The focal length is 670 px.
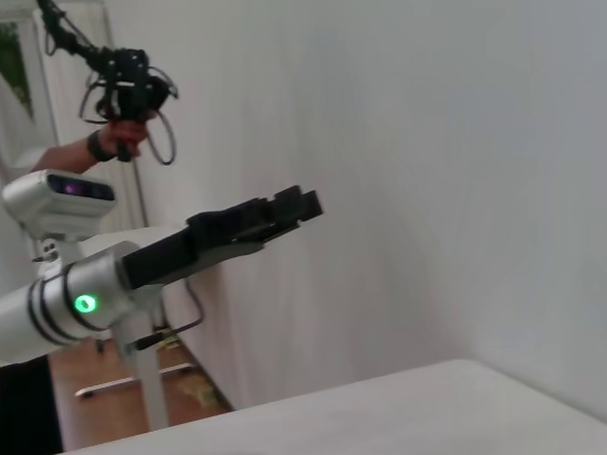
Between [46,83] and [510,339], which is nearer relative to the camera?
[510,339]

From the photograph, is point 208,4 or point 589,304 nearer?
point 589,304

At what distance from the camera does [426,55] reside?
80.3 cm

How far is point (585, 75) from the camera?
1.925 ft

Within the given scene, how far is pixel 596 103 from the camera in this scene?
579 mm

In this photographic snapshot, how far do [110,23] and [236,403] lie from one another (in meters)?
1.944

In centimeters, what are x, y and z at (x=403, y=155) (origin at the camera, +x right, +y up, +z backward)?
(13.1, 9.5, -88.1)

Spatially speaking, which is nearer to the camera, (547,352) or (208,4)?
(547,352)

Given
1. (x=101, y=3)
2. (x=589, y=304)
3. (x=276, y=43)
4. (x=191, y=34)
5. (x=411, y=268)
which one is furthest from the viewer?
(x=101, y=3)

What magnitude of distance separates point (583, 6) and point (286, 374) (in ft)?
3.531

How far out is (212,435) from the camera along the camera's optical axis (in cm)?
66.5

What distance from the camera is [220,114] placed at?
1656mm

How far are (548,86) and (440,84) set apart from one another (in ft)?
0.574

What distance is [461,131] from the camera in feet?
2.485

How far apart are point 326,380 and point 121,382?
1.768 m

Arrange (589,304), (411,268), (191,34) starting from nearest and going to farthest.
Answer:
(589,304) → (411,268) → (191,34)

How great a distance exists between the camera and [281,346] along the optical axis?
148.6 cm

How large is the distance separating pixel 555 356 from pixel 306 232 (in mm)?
632

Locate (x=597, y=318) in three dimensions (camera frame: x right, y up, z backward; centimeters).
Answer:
(26.6, -8.3, -60.7)

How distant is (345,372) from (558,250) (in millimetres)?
595

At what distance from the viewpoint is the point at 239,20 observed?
1422 millimetres

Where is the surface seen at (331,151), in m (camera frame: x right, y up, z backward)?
(0.045, 0.123, -1.085)

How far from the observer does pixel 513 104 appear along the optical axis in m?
0.674
